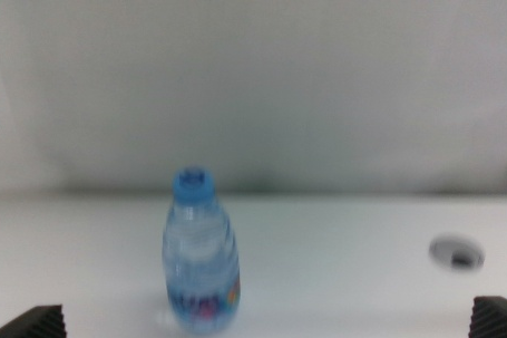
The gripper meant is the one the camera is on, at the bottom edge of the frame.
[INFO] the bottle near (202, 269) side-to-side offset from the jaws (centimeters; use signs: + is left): +5
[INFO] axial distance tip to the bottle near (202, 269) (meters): 0.25
